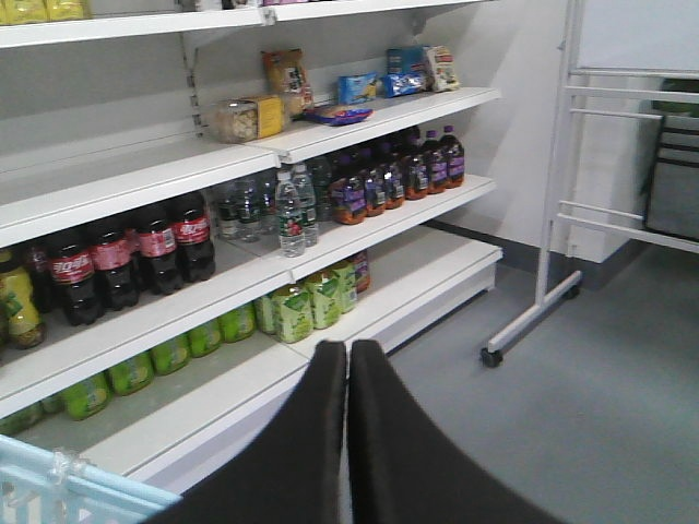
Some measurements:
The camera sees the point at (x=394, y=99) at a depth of 1.70m.
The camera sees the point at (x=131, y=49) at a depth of 1.26m.
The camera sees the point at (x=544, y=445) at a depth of 1.29m.
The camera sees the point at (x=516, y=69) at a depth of 1.85m.
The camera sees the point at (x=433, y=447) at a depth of 0.08m.
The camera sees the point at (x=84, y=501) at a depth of 0.30m.
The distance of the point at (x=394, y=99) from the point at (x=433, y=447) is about 1.70m.
